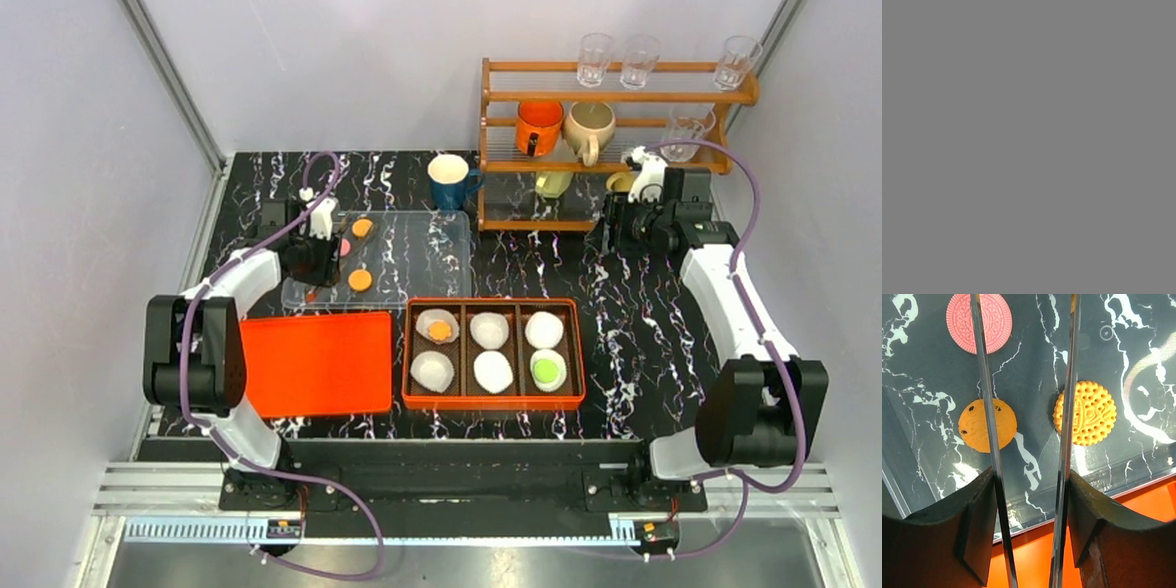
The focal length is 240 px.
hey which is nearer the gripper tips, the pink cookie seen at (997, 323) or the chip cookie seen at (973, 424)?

The chip cookie.

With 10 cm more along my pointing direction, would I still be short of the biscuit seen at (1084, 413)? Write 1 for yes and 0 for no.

0

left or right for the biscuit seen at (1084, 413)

Right.

